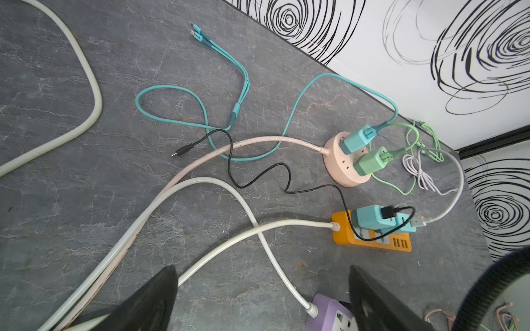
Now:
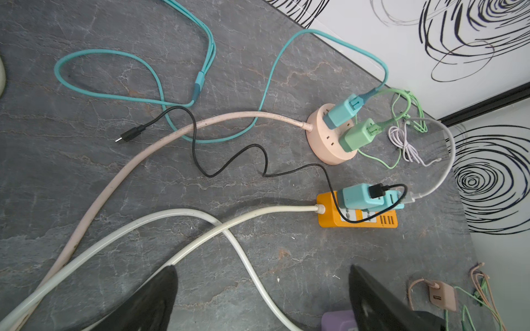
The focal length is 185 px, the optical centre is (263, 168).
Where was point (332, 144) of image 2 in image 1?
[347, 168]
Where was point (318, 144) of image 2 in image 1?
[334, 167]
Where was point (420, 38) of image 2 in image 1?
[432, 75]
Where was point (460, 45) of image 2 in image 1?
[472, 82]
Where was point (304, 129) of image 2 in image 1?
[321, 153]
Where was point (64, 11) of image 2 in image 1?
[142, 57]
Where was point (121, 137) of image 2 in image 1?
[176, 153]
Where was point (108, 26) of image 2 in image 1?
[170, 68]
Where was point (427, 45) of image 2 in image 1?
[440, 82]
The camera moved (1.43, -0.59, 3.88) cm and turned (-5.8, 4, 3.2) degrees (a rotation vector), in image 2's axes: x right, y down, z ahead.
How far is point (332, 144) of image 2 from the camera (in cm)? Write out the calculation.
Match in image 1: (347, 168)
Lens distortion: small
With the camera's turn undone = (347, 168) rotated by (5.8, -4, -3.2) degrees = (332, 145)
Parallax in y = 145 - 144 = 1 px, too small to triangulate
Depth ~ 30.8 cm
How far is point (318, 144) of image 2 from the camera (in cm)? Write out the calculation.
Match in image 1: (334, 167)
Lens distortion: small
With the camera's turn undone = (334, 167) rotated by (5.8, -4, -3.2) degrees = (319, 145)
Parallax in x = 319 - 318 = 1 px, too small to triangulate
Depth ~ 30.5 cm
